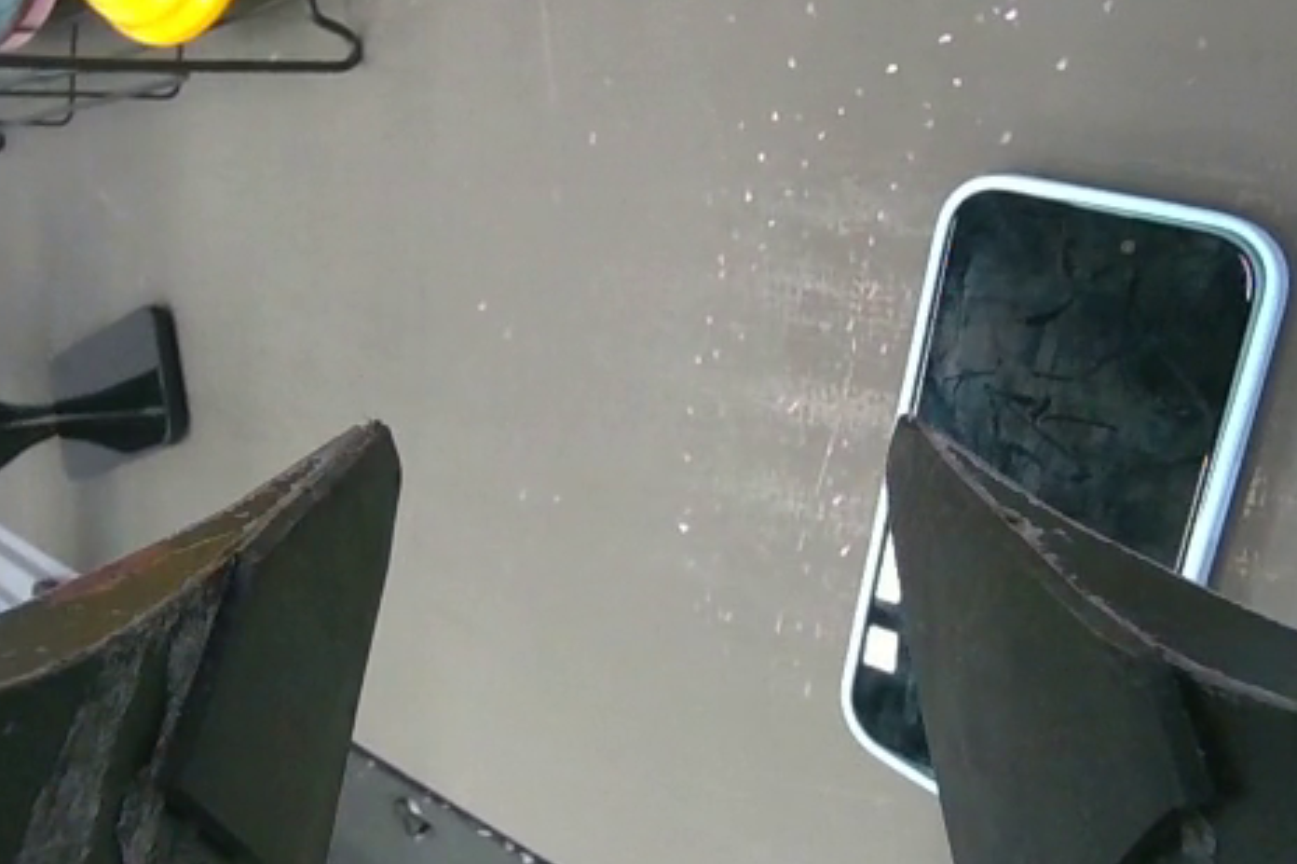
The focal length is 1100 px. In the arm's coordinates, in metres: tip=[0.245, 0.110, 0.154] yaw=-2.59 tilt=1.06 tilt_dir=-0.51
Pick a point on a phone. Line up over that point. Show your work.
Phone: pixel (1097, 331)
Where the gripper would land: (1024, 385)
Offset right in the picture: about 0.016 m
Offset up in the picture: about 0.013 m
Picture right, in the arm's axes = (cos(yaw), sin(yaw)) = (cos(-2.59), sin(-2.59)) = (-0.852, -0.524)
Picture up, in the arm's axes = (-sin(yaw), cos(yaw)) = (0.524, -0.852)
Move = offset right * picture right + offset up * picture up = 0.016 * (-0.852, -0.524) + 0.013 * (0.524, -0.852) = (-0.007, -0.019) m
Goal = tip + move = (0.245, 0.110) + (-0.007, -0.019) = (0.238, 0.091) m
Length of the move = sqrt((-0.007)^2 + (-0.019)^2) = 0.02025 m
Lined up before moving (within 0.02 m)? 0.02025 >= 0.02, so no
